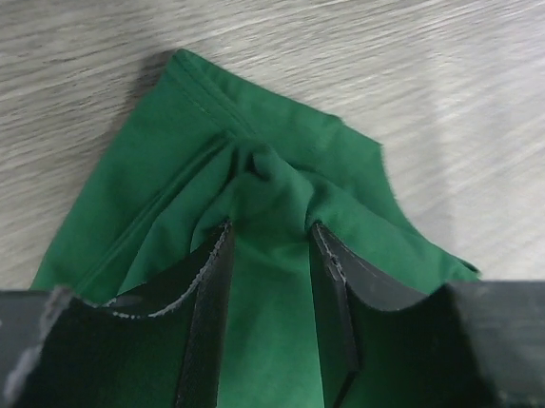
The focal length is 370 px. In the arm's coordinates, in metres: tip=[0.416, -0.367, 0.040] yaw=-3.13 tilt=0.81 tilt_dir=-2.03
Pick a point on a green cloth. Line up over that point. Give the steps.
Green cloth: at (212, 148)
Where the gripper would land: (265, 222)
Error right in the picture ~ -0.020 m
Error up in the picture ~ 0.030 m
Picture right, in the arm's axes = (cos(yaw), sin(yaw)) = (cos(-3.13), sin(-3.13)) = (-1.000, -0.012)
Picture up, in the arm's axes = (-sin(yaw), cos(yaw)) = (0.012, -1.000)
Move = error right * picture right + error up * picture up = -0.020 * (-1.000, -0.012) + 0.030 * (0.012, -1.000) = (0.020, -0.030) m
Target = tip + move = (0.416, -0.367) + (0.020, -0.030) = (0.436, -0.397) m
Length of the move = sqrt(0.020**2 + (-0.030)**2) = 0.036 m
Lined up to begin with (within 0.02 m)? 0.036 >= 0.02, so no
